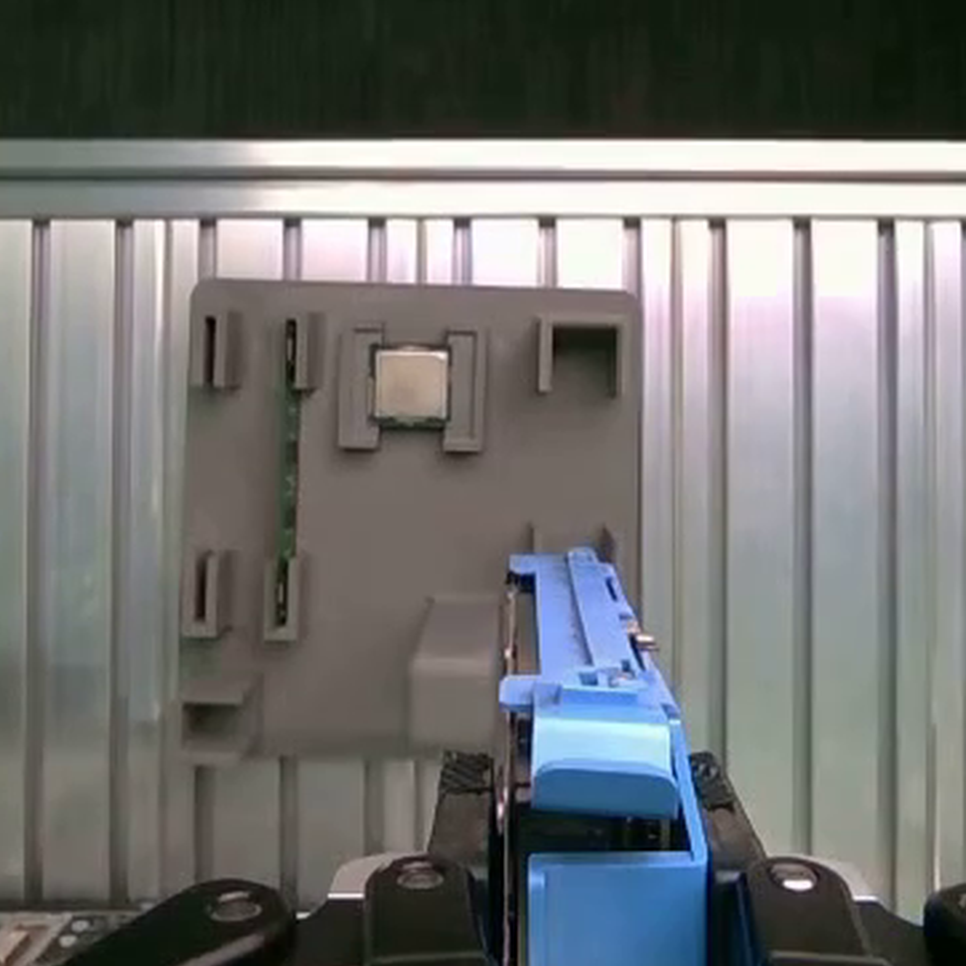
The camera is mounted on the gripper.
[request] Estimate the small silver chip seen at x=409, y=377's real width, not how big it looks in the image.
[reply] The small silver chip seen at x=409, y=377 is approximately 1.4 inches in width.
